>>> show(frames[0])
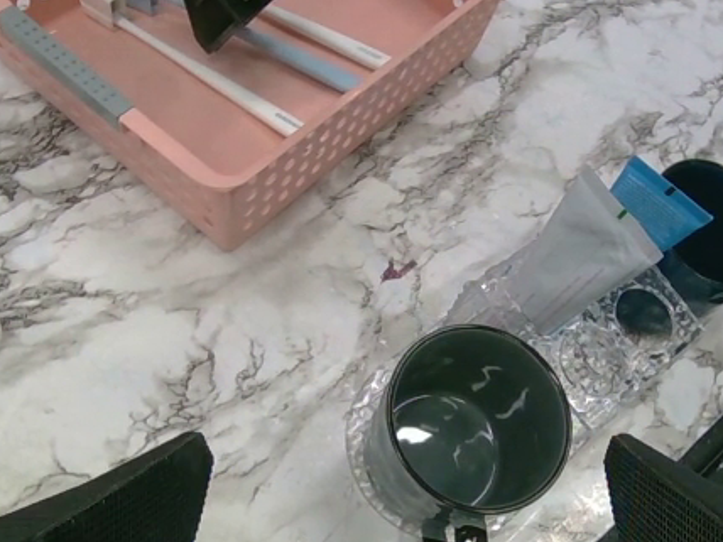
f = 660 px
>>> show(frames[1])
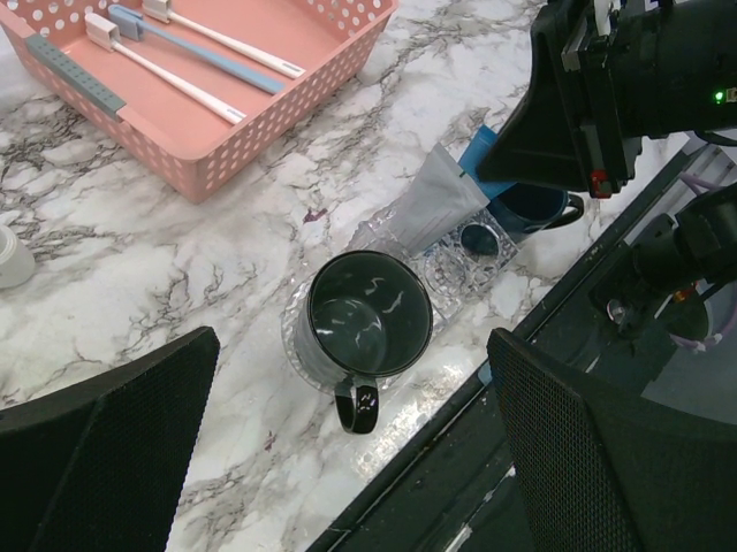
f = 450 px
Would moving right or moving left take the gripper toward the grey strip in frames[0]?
left
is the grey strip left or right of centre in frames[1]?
left
